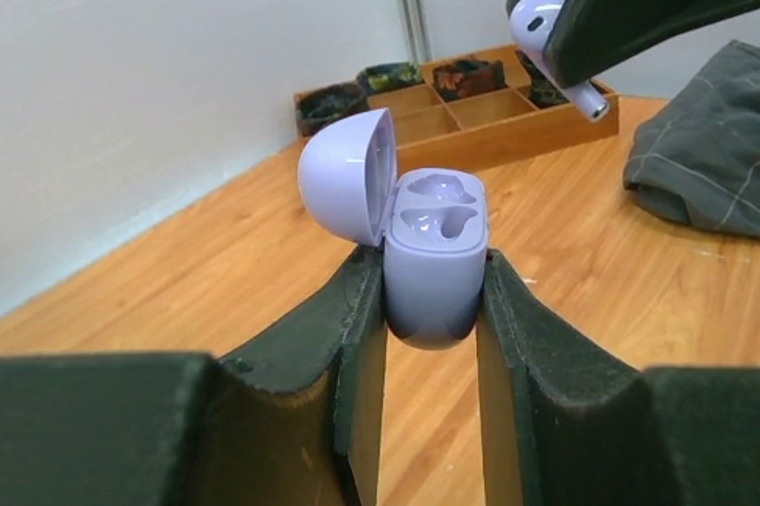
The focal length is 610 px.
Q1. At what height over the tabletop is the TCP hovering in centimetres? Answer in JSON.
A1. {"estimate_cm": 21.9}

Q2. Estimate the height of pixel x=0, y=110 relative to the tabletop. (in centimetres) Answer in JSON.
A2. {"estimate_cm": 16.6}

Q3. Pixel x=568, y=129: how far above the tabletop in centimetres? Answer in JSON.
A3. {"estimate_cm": 2.2}

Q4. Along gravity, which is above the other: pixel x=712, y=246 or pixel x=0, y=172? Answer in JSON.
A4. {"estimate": "pixel x=0, y=172"}

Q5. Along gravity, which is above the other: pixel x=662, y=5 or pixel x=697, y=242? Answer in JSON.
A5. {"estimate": "pixel x=662, y=5"}

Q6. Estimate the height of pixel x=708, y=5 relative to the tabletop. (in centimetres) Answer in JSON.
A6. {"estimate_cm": 26.7}

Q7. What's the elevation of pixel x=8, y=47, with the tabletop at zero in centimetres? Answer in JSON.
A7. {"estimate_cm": 21.6}

